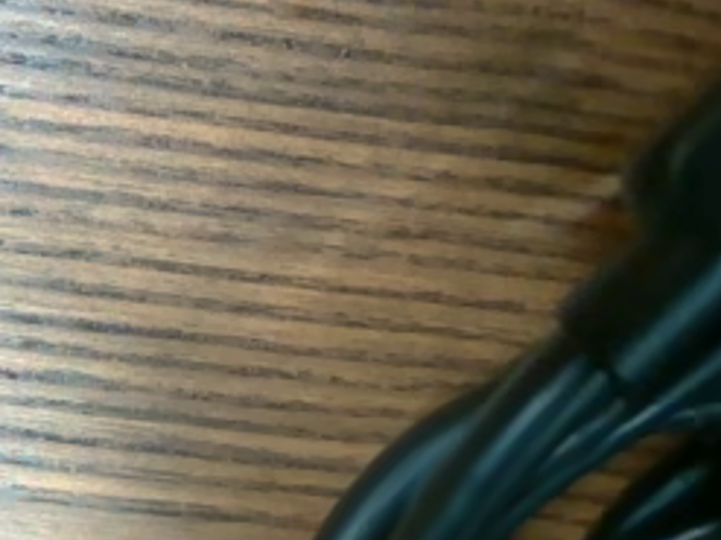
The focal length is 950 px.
> Q: distance between pixel <252, 386> and pixel <272, 121>, in inches? Number only.
0.9
> I want the one farther from the camera, pixel <252, 386> or pixel <588, 389>.
pixel <252, 386>
> distance camera pixel <272, 378>
In inches, please. Number only.
3.4
> From where this photo was taken, how far away is pixel <153, 305>, in inches? Number only.
3.3
